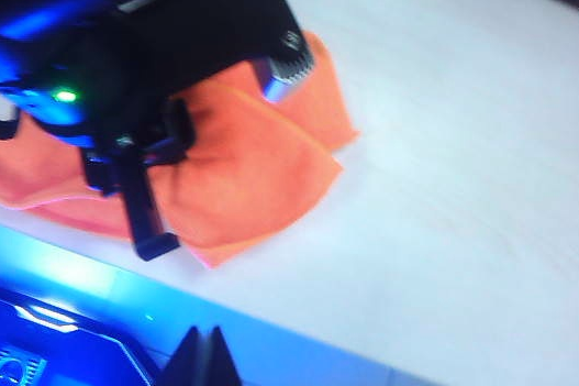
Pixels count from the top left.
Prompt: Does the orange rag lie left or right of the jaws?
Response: Right

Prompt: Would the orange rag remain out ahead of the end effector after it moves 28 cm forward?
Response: No

